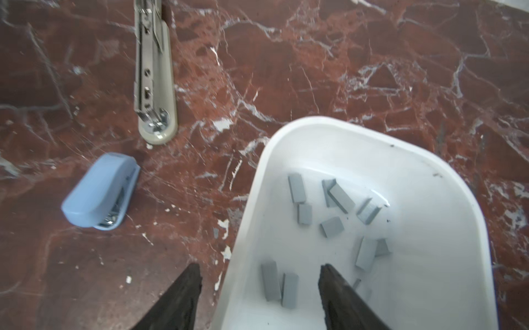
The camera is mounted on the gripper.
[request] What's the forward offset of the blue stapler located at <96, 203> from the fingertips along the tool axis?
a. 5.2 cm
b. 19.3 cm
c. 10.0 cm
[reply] a
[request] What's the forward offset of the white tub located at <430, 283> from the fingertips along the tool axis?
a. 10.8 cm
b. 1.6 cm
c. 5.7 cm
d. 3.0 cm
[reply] d
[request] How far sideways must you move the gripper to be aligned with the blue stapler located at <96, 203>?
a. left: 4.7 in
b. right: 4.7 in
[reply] a
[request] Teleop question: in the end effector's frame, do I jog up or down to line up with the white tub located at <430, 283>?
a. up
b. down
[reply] b
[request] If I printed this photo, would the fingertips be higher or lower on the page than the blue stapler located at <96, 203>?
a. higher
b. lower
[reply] b
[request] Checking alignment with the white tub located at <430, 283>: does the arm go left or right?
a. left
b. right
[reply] b
